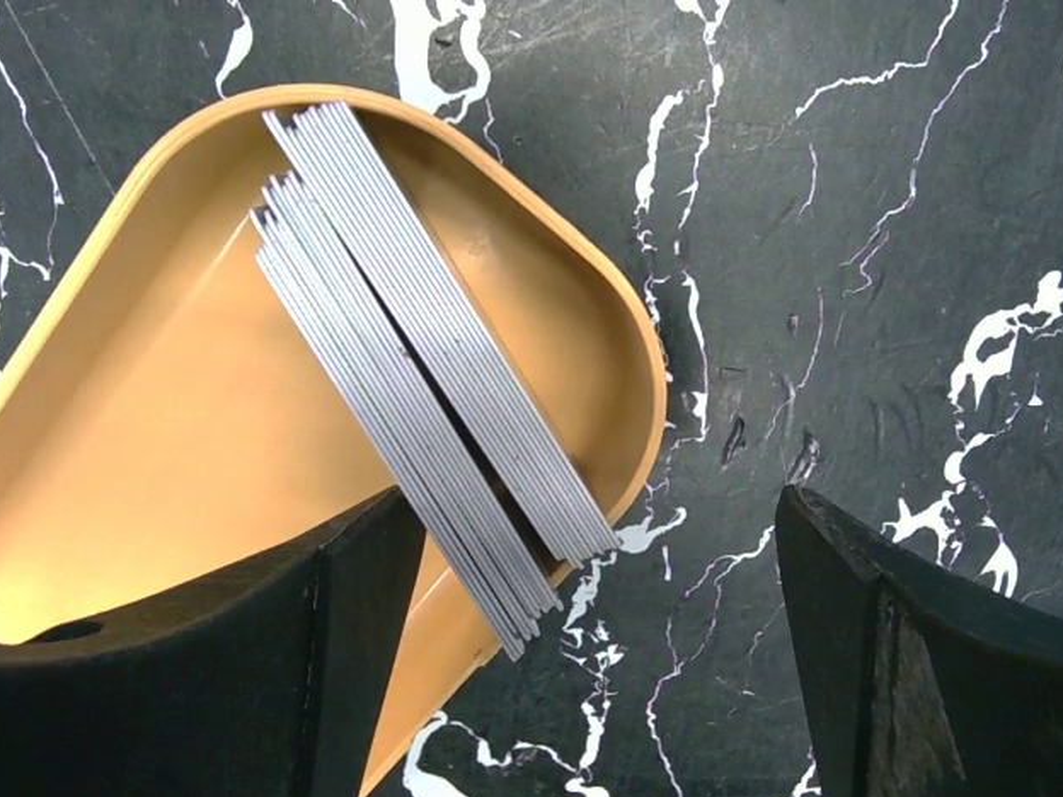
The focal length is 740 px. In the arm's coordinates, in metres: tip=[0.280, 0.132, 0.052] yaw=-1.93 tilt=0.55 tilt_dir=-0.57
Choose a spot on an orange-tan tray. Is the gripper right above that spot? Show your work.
Orange-tan tray: pixel (167, 447)
Going straight down, the gripper lands at: (594, 503)
Offset right in the picture ≈ -0.096 m
Offset up in the picture ≈ 0.002 m
Picture right, in the arm's axes = (cos(yaw), sin(yaw)) = (cos(-1.93), sin(-1.93)) = (-0.352, -0.936)
Picture up, in the arm's axes = (-sin(yaw), cos(yaw)) = (0.936, -0.352)
Move = offset right · picture right + offset up · picture up = -0.096 · (-0.352, -0.936) + 0.002 · (0.936, -0.352) = (0.036, 0.089) m
New position = tip + move = (0.280, 0.132) + (0.036, 0.089) = (0.316, 0.221) m
Distance to move = √(0.036² + 0.089²) = 0.096 m
Lined up (within 0.02 m)? 0.096 ≥ 0.02, so no
